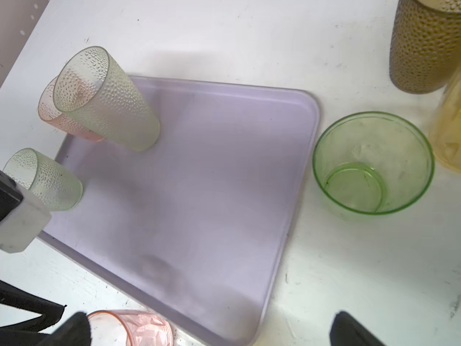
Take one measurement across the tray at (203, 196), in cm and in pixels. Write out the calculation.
Real size ≈ 27.6 cm
Edges: (143, 304), (203, 81)
Size in pixels = √((203 − 143)² + (304 − 81)²) = 231 px
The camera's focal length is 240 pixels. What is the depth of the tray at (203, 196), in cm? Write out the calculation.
Distance = focal length × real size / size in pixels = 240 × 27.6 / 231 = 28.7 cm
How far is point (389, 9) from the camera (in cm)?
28.2
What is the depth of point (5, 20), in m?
0.61
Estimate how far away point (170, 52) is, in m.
0.40
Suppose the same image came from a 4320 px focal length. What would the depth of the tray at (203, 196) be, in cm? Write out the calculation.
Distance = focal length × real size / size in pixels = 4320 × 27.6 / 231 = 516.2 cm
